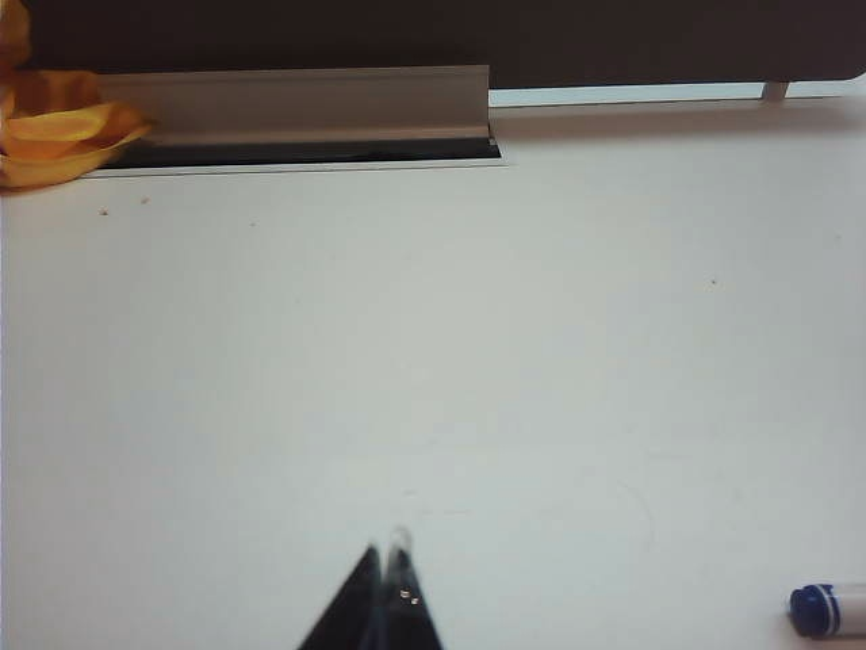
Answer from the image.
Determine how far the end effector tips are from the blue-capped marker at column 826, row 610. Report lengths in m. 0.176 m
